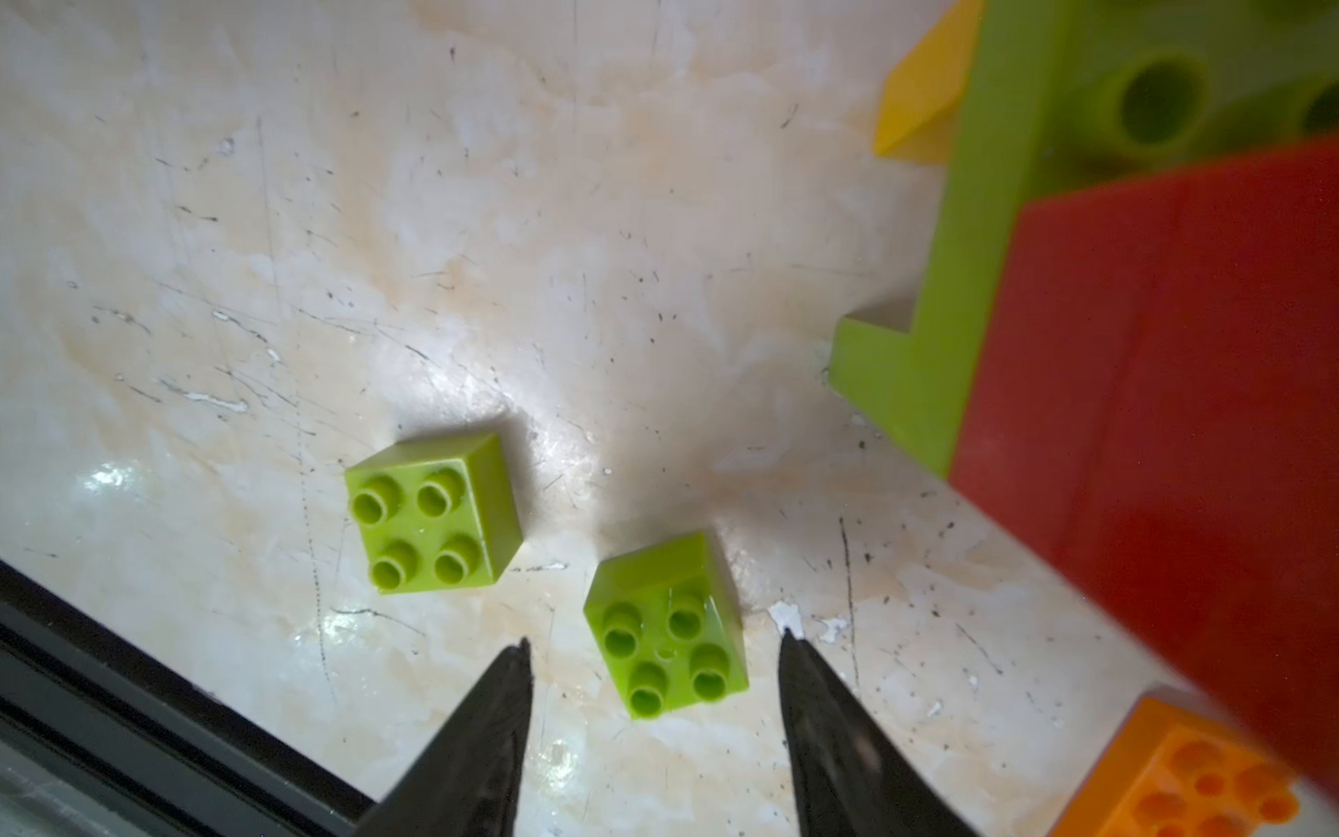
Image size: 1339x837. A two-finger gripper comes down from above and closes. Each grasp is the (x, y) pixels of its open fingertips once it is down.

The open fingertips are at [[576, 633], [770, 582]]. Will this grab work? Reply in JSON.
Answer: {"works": true}

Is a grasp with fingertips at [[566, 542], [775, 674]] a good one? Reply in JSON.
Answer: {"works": true}

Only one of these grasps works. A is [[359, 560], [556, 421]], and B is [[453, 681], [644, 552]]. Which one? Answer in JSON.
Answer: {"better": "A", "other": "misses"}

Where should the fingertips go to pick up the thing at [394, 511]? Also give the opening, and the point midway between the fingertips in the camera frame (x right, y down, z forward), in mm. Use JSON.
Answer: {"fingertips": [[434, 405], [468, 592]], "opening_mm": 50, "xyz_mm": [-54, 25, 125]}

